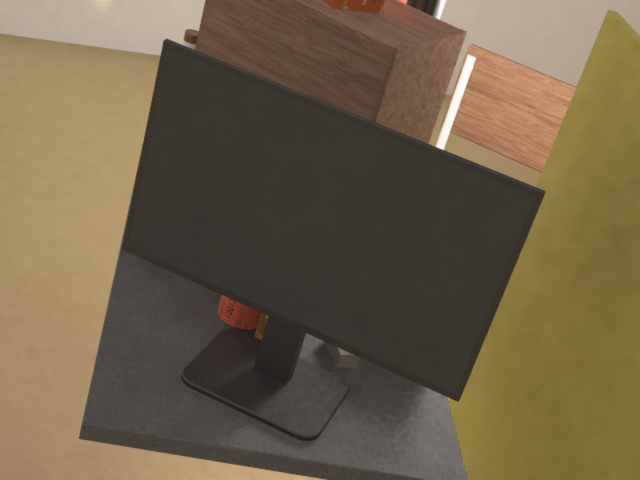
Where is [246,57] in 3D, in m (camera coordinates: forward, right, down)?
(1.725, -0.119, -0.296)

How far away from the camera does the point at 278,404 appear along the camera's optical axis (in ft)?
5.00

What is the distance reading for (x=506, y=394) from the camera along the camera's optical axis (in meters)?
2.18

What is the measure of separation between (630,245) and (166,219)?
779 millimetres

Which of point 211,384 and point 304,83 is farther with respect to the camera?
point 304,83

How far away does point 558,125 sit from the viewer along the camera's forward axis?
3.14 metres

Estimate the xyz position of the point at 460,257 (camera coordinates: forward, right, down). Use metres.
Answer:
(1.378, 0.182, 0.023)

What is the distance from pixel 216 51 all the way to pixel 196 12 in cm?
306.9

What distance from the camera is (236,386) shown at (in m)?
1.53

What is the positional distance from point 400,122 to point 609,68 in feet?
1.75

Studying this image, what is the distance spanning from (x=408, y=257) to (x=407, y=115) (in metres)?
0.38

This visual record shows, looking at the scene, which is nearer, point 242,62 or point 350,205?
point 350,205

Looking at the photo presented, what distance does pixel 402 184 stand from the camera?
53.87 inches

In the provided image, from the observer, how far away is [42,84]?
13.760 feet

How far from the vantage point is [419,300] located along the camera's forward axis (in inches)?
56.04

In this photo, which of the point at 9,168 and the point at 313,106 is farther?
the point at 9,168

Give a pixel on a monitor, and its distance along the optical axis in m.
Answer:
(318, 238), 1.443 m

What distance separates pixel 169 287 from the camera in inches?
68.04
